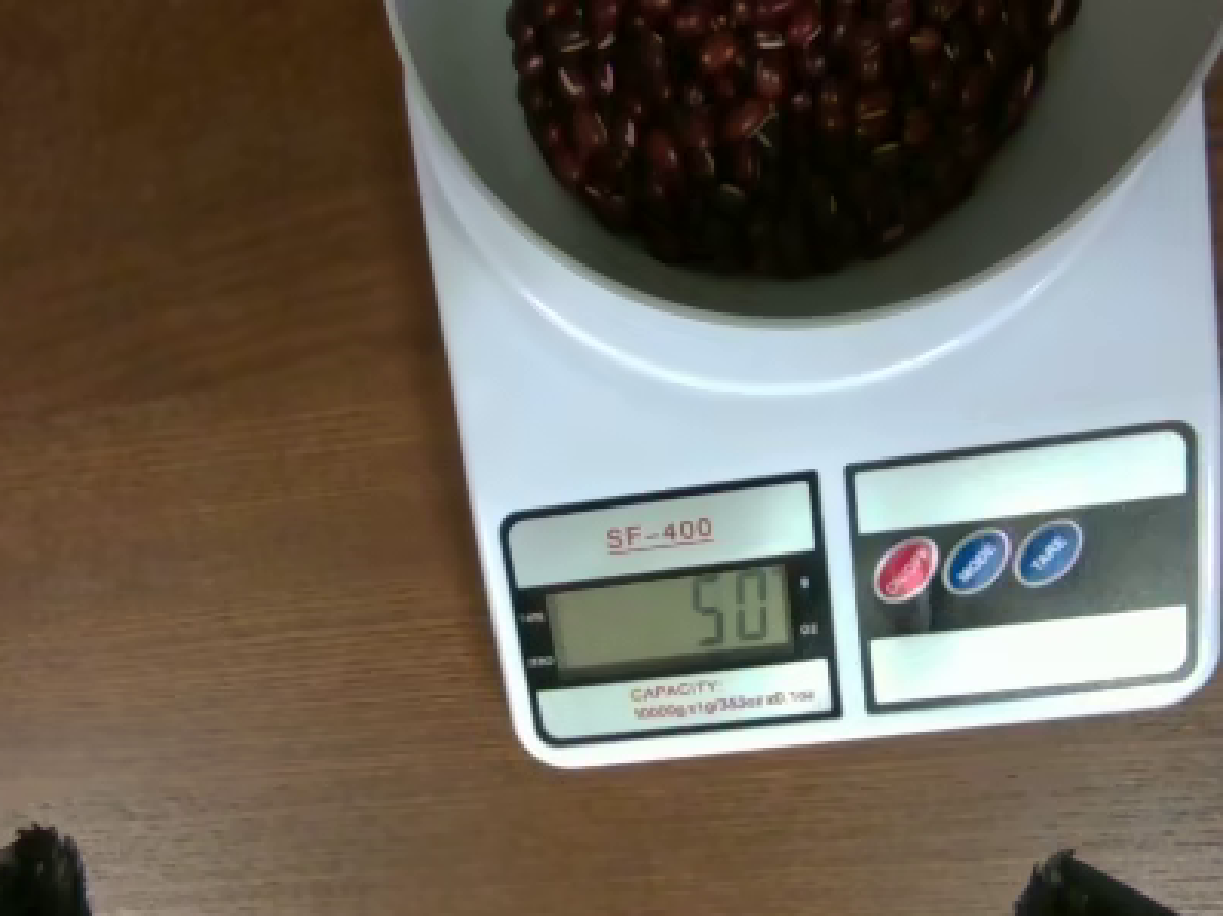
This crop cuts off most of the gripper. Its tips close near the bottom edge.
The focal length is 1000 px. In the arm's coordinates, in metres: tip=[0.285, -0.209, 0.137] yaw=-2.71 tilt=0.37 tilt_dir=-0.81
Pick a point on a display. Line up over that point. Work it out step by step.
Display: at (712, 614)
Spot straight below the gripper: (634, 643)
Offset right in the picture ≈ 0.017 m
Offset up in the picture ≈ 0.008 m
Picture right, in the arm's axes = (cos(yaw), sin(yaw)) = (cos(-2.71), sin(-2.71)) = (-0.908, -0.418)
Picture up, in the arm's axes = (-sin(yaw), cos(yaw)) = (0.418, -0.908)
Move = offset right * picture right + offset up * picture up = 0.017 * (-0.908, -0.418) + 0.008 * (0.418, -0.908) = (-0.012, -0.014) m
New position = tip + move = (0.285, -0.209) + (-0.012, -0.014) = (0.273, -0.223) m
Length of the move = sqrt((-0.012)^2 + (-0.014)^2) = 0.018 m
Lined up before the move (within 0.02 m)? 0.018 < 0.02, so yes
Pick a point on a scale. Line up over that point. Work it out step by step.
Scale: at (850, 531)
Spot straight below the gripper: (634, 643)
Offset right in the picture ≈ 0.045 m
Offset up in the picture ≈ 0.027 m
Picture right, in the arm's axes = (cos(yaw), sin(yaw)) = (cos(-2.71), sin(-2.71)) = (-0.908, -0.418)
Picture up, in the arm's axes = (-sin(yaw), cos(yaw)) = (0.418, -0.908)
Move = offset right * picture right + offset up * picture up = 0.045 * (-0.908, -0.418) + 0.027 * (0.418, -0.908) = (-0.030, -0.043) m
New position = tip + move = (0.285, -0.209) + (-0.030, -0.043) = (0.255, -0.252) m
Length of the move = sqrt((-0.030)^2 + (-0.043)^2) = 0.052 m
Lined up before the move (within 0.02 m)? 0.052 >= 0.02, so no
